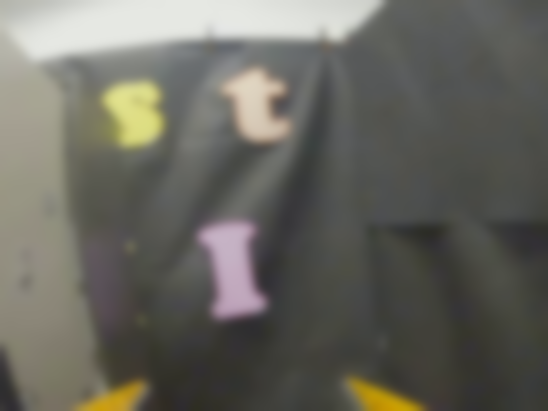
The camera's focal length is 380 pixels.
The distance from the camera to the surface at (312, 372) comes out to 1.21 meters.
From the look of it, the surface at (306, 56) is 1.33 meters from the camera.
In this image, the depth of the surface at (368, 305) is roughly 1.25 meters.
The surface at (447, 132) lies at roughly 0.87 meters from the camera.
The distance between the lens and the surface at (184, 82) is 1.23 meters.
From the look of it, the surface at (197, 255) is 1.16 meters from the camera.
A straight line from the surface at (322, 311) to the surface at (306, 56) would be 1.06 meters long.
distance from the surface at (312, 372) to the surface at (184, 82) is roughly 1.25 meters
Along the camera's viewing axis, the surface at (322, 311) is 1.23 meters out.
